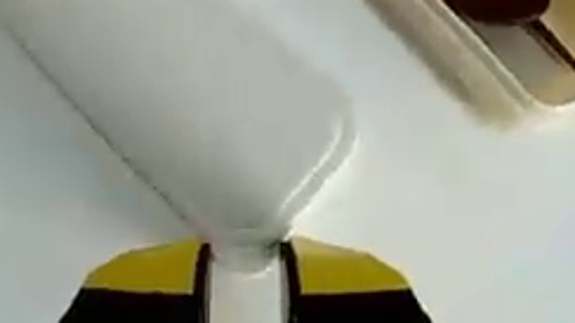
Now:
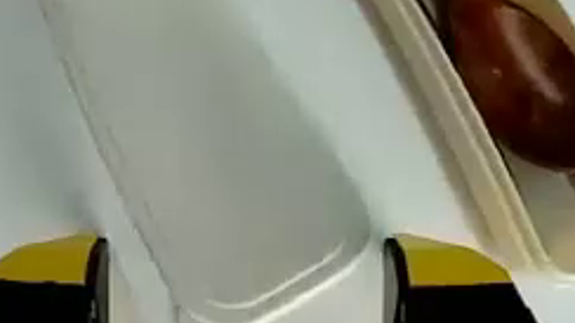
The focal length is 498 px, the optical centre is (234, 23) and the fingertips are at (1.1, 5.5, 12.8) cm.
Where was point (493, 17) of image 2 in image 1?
out of view
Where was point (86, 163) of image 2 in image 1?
[87, 160]
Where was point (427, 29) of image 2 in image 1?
out of view
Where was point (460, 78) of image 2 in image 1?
out of view
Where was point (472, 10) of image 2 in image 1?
out of view
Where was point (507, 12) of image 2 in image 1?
out of view
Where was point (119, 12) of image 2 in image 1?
[80, 1]
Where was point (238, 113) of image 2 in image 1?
[216, 54]
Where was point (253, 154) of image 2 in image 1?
[237, 84]
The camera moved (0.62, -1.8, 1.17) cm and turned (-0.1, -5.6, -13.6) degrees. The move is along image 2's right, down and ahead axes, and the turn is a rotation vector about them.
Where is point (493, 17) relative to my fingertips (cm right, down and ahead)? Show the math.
Same point in image 1: out of view, so can't triangulate
Depth by eye ≈ 14.0 cm
Right of the camera ≈ 8.1 cm
Down from the camera ≈ -0.2 cm
Offset = (right, down, depth) - fingertips = (8.1, -0.2, 14.0) - (1.1, 5.5, 12.8) = (7.0, -5.7, 1.2) cm
Is that point where the fingertips would close? no
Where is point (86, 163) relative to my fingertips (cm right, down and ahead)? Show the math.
Same point in image 1: (87, 160)
Lens distortion: too large to triangulate
Depth by eye ≈ 14.0 cm
Right of the camera ≈ -4.4 cm
Down from the camera ≈ 4.2 cm
Offset = (right, down, depth) - fingertips = (-4.4, 4.2, 14.0) - (1.1, 5.5, 12.8) = (-5.5, -1.3, 1.2) cm
Is that point where the fingertips would close? no
